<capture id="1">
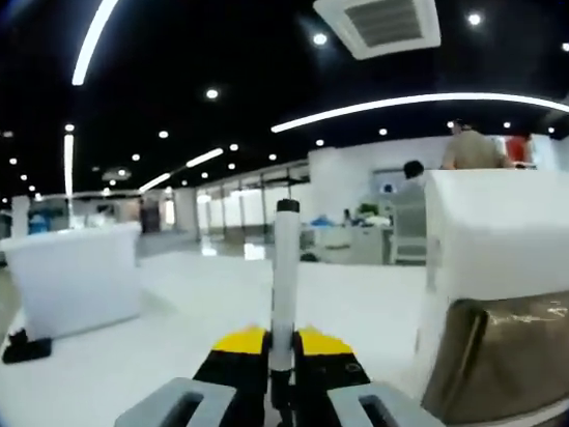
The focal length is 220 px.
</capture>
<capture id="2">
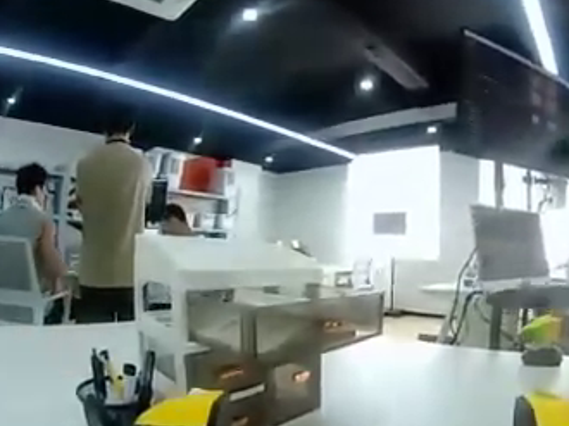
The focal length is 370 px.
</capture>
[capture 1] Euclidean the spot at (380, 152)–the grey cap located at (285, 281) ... 5085 millimetres.
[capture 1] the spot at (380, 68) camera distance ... 2249 millimetres.
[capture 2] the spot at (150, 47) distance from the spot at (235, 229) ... 3272 millimetres.
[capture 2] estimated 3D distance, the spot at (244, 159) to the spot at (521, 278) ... 5552 millimetres.
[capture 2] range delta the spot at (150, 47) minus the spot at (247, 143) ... -2517 millimetres.
